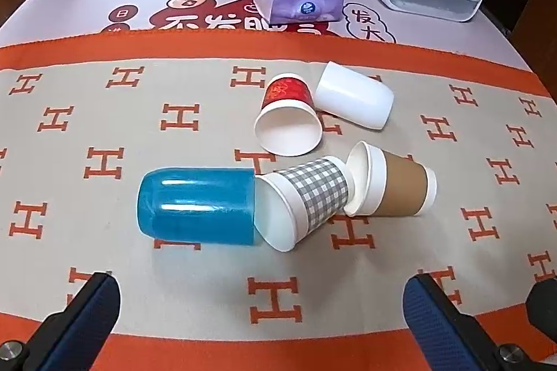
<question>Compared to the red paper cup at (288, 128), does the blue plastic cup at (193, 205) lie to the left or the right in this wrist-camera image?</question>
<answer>left</answer>
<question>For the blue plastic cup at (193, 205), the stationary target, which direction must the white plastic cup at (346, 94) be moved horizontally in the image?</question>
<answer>left</answer>
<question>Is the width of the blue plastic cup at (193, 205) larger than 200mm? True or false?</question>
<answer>false</answer>
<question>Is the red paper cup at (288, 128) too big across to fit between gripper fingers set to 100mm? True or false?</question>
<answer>false</answer>
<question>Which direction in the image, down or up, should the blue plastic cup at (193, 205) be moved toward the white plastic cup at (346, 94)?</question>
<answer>up</answer>
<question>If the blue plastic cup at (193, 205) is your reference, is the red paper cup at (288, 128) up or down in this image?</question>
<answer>up</answer>
